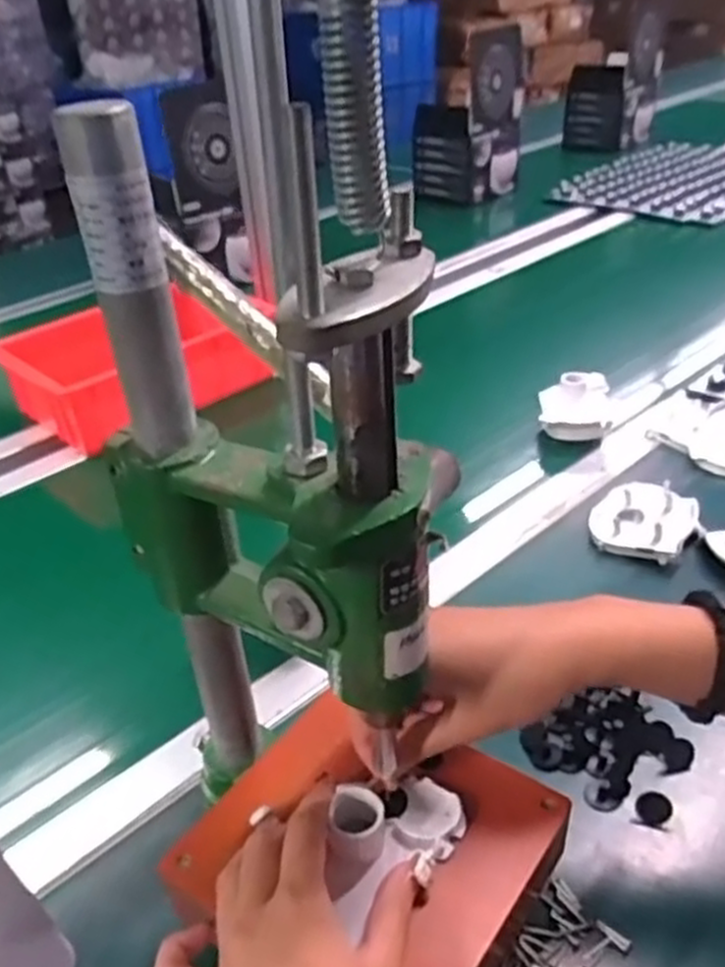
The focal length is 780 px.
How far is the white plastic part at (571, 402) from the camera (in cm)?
79.5
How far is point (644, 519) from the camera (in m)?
0.637
